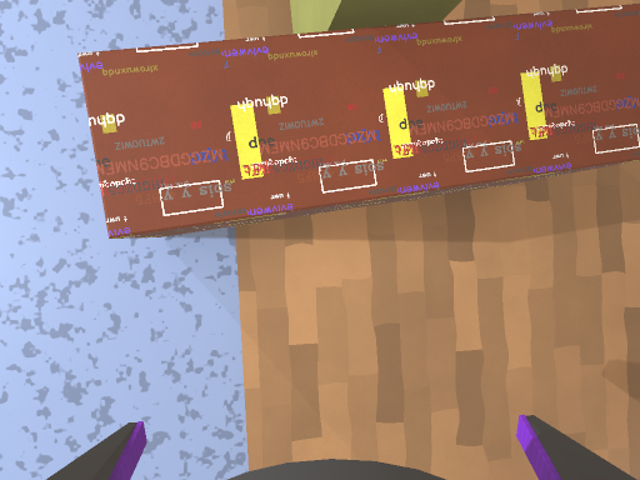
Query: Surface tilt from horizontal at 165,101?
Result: 0 degrees
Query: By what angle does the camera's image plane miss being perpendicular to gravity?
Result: 10 degrees
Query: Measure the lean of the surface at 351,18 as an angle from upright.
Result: 0 degrees
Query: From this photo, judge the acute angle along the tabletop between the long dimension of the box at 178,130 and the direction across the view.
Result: 9 degrees
